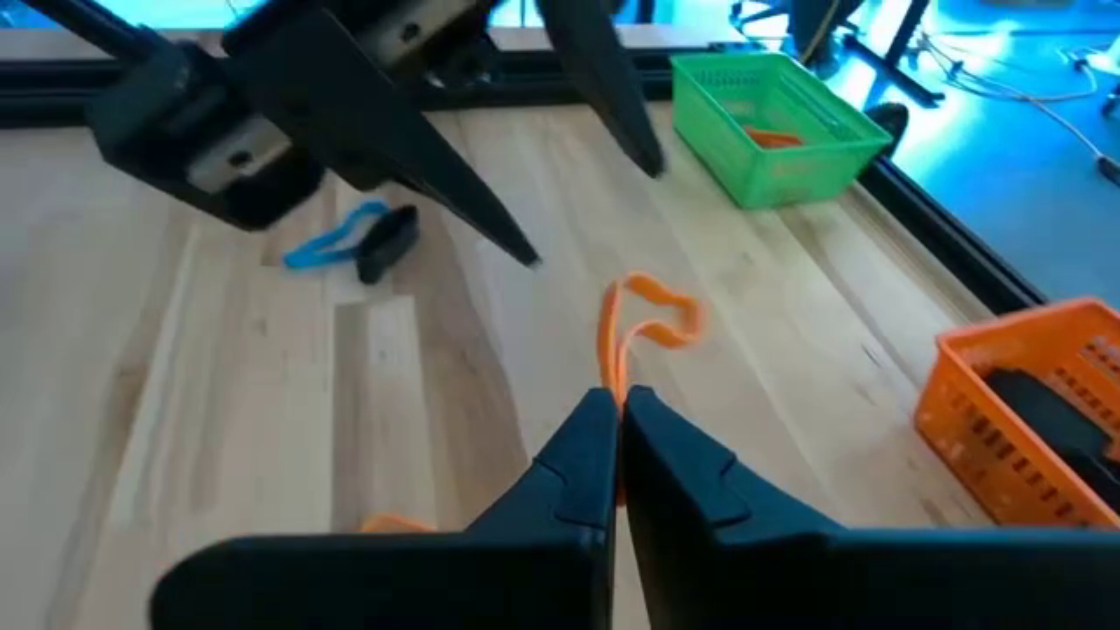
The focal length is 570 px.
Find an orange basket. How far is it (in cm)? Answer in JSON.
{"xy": [1056, 342], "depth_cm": 30.1}
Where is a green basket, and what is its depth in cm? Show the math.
Pixel: (737, 90)
Endpoints: (690, 56), (837, 191)
Size in pixels = √((837 − 690)² + (191 − 56)²) = 200 px
Physical size ≈ 16.5 cm
Distance = focal length × physical size / size in pixels = 570 × 16.5 / 200 = 47.0 cm
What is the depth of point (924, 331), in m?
0.35
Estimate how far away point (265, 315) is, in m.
0.31
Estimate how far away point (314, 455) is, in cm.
25.8
